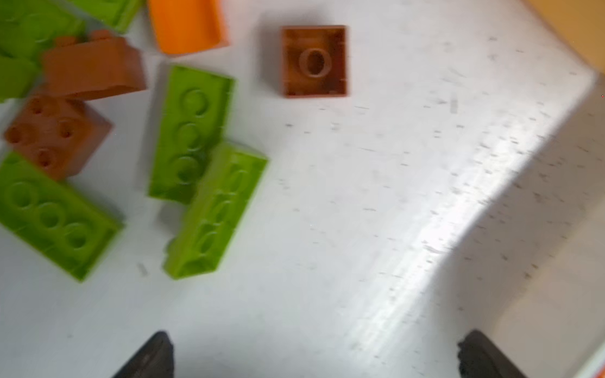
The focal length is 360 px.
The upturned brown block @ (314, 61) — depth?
173 millimetres

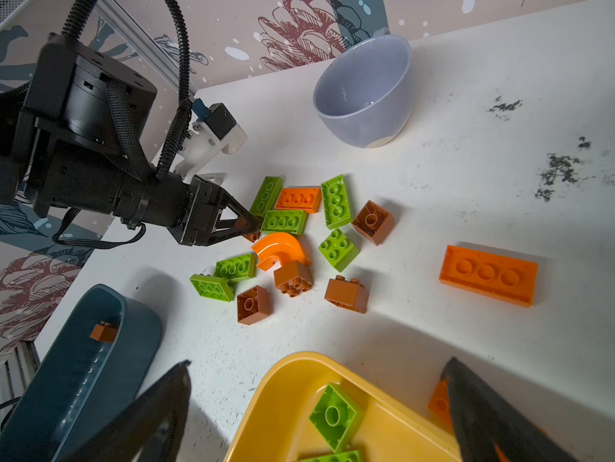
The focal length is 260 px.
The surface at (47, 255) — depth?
649 millimetres

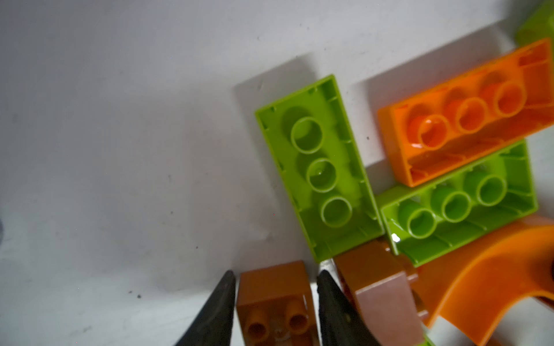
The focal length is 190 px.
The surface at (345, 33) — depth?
81 millimetres

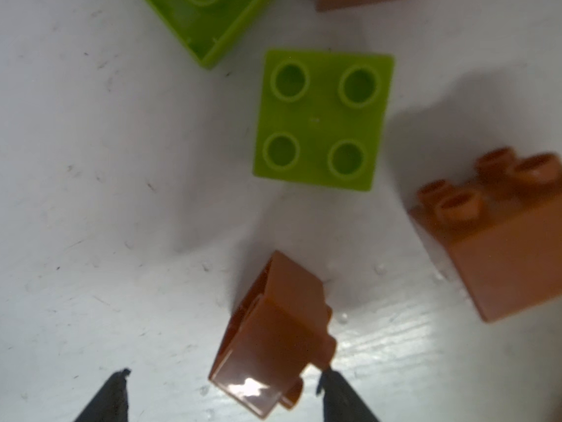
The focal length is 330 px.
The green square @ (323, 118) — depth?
87 millimetres

